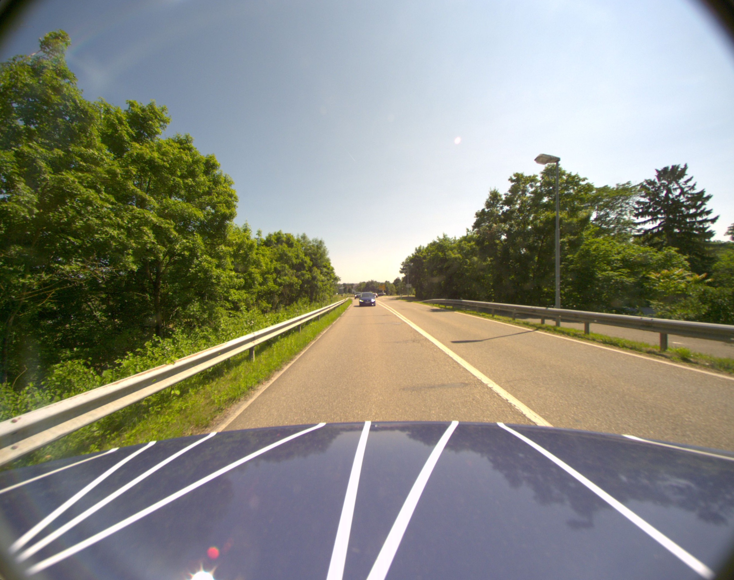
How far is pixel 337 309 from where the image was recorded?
23212mm

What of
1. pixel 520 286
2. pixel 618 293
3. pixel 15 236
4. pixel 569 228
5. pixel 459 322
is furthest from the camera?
pixel 520 286

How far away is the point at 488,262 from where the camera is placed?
24.4 meters

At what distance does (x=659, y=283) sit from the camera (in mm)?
11333

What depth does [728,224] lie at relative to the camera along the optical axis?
1629 inches

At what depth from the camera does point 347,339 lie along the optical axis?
906 centimetres

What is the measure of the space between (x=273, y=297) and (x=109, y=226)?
20.2 meters

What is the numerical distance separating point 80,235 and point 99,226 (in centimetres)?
78

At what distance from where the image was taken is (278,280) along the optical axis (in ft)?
77.9

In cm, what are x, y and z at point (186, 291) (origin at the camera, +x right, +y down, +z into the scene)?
(-758, -5, 1075)

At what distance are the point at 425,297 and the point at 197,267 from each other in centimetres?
4743

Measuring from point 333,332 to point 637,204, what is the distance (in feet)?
183

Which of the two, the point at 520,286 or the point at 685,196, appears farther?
the point at 685,196

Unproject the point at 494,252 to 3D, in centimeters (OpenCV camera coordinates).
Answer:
(970, -308, 1984)

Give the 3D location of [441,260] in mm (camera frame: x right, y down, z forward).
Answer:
(10717, -4769, 38014)

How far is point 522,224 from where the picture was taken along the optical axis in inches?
811

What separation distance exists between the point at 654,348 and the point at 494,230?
12700 mm

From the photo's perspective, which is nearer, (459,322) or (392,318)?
(459,322)

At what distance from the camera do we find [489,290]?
2796cm

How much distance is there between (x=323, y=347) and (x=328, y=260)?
2796cm

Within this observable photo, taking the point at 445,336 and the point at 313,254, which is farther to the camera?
the point at 313,254

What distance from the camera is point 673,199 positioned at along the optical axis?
132 feet

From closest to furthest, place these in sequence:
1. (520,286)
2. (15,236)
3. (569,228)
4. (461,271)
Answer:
(15,236), (569,228), (520,286), (461,271)
